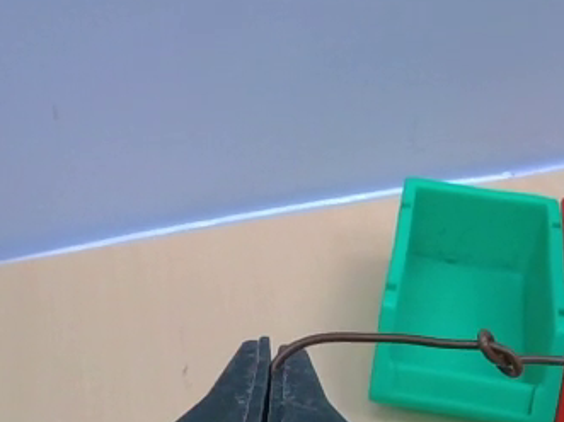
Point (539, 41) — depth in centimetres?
58.7 centimeters
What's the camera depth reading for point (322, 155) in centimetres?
61.1 centimeters
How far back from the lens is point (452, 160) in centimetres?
65.2 centimeters
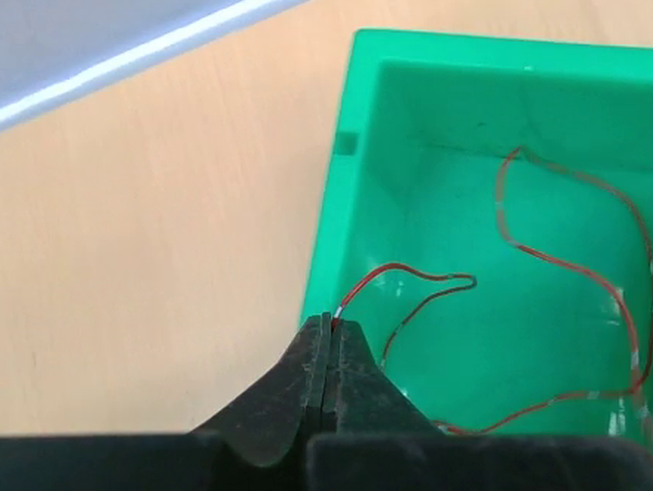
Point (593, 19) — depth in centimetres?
22.5 centimeters
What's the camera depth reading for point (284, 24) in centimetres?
26.4 centimeters
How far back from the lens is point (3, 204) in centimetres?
29.2 centimeters
